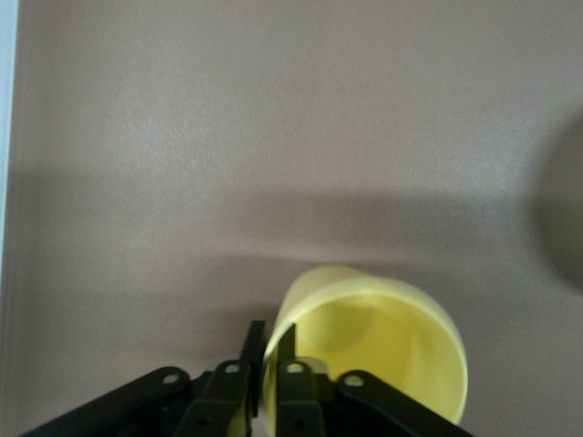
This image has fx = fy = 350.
Which of the surface at (370, 411) and the cup seen at (373, 351) is at the front, depth-wise?
=> The surface at (370, 411)
From the camera's point of view, is the surface at (197, 406) or the surface at (310, 73) farther away?
=> The surface at (310, 73)
Could you check if the surface at (304, 24) is closer to the camera than 30 cm?
=> Yes
Which is the more distant of the surface at (357, 375) and the surface at (347, 309)?
=> The surface at (347, 309)
I want to know how far the surface at (101, 340) is from the camera.
=> 20.6 cm
how far away is the surface at (347, 309) from the cup seen at (373, 351)
=> 2.7 cm
